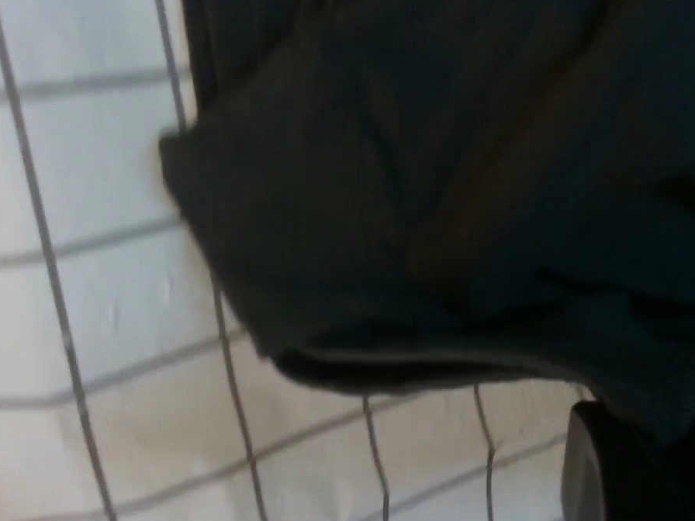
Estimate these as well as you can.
| depth at the spot at <318, 188> (cm) | 25 |
| sensor-to-spot at <1, 405> distance (cm) | 23 |
| measured depth of the spot at <392, 513> (cm) | 29 |
| lens-to-spot at <131, 188> distance (cm) | 23 |
| the spot at <424, 115> distance from lens (cm) | 26 |
